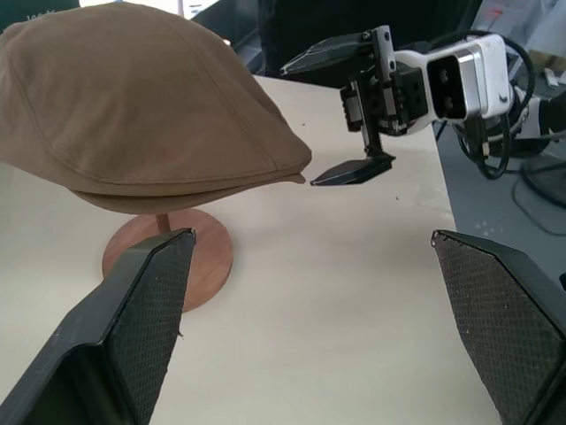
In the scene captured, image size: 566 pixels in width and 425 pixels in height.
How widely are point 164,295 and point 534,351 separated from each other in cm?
7.6

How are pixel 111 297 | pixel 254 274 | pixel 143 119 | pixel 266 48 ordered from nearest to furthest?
pixel 111 297
pixel 143 119
pixel 254 274
pixel 266 48

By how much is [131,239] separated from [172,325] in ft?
1.111

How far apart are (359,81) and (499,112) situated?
0.104 metres

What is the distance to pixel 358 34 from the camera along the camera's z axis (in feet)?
0.826

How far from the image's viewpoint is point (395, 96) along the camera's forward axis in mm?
254

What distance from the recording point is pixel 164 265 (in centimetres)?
8.1

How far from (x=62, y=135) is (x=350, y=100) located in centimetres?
21.1

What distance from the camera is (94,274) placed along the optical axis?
0.366 metres

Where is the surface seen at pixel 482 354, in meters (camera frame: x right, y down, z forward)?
(0.046, 0.032, 0.079)

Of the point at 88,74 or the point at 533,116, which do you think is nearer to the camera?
the point at 88,74

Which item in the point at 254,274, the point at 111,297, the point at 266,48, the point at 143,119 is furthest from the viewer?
the point at 266,48

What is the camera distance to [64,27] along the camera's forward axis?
208 millimetres

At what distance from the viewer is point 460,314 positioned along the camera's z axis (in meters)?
0.088

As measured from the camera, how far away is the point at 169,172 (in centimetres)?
17.3

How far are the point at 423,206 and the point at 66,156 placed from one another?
44.4 cm

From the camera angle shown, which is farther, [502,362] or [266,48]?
[266,48]

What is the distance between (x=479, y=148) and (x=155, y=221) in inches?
13.43

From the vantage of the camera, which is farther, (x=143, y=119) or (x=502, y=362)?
(x=143, y=119)

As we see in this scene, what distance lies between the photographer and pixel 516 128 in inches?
15.56

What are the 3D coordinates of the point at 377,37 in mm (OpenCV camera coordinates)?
(68, -127, 248)

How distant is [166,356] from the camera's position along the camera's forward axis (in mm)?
81

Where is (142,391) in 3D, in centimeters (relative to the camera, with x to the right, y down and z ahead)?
(-2.8, 3.5, 6.9)
